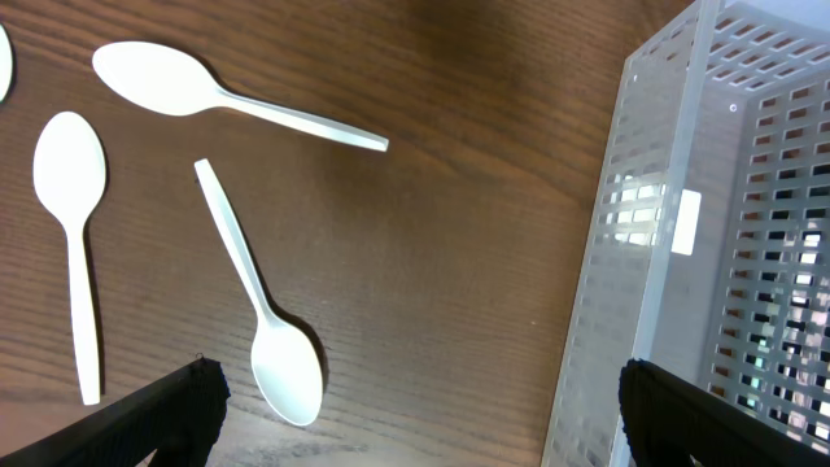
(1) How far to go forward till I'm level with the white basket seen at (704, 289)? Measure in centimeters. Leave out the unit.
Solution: 18.2
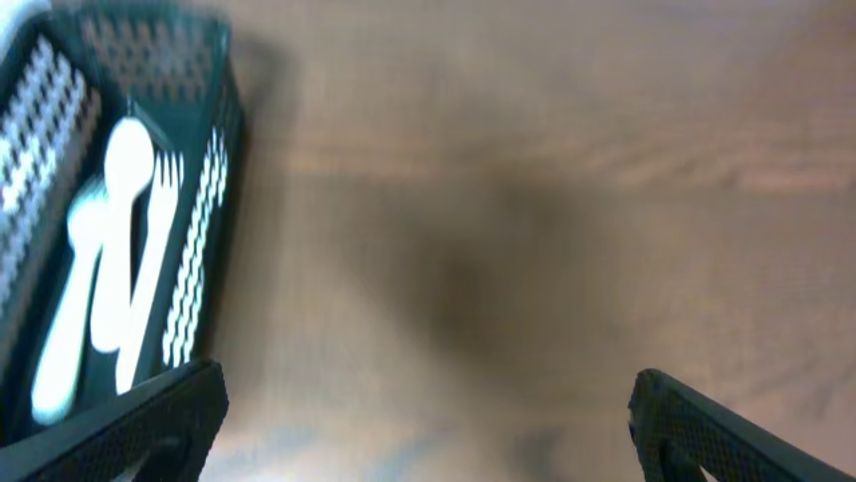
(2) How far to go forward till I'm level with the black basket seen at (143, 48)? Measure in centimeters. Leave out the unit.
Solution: 25.7
